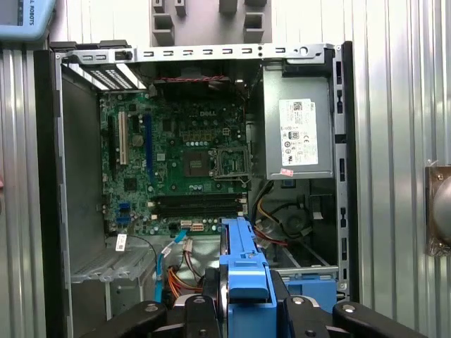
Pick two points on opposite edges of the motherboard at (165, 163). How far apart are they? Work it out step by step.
Actual size ≈ 24.5 cm
Opposite edges: (102, 164), (249, 162)
Apparent size = √((249 - 102)² + (164 - 162)²) = 147 px
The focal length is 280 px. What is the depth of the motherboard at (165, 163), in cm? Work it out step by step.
Depth = focal length · actual size / apparent size = 280 · 24.5 / 147 = 46.7 cm
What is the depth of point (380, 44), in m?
0.49
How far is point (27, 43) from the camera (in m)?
0.48
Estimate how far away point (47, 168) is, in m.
0.31
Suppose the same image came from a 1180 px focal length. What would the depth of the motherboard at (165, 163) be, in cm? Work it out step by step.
Depth = focal length · actual size / apparent size = 1180 · 24.5 / 147 = 196.7 cm
